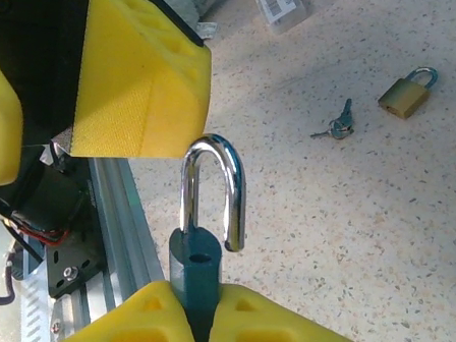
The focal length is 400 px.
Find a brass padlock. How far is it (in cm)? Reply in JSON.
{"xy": [405, 96], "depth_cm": 28.5}
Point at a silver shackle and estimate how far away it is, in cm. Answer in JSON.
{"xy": [211, 144], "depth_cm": 8.4}
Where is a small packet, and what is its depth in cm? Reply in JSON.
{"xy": [279, 1], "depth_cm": 41.6}
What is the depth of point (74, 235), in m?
0.415
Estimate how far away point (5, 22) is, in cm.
12.4
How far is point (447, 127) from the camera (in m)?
0.266
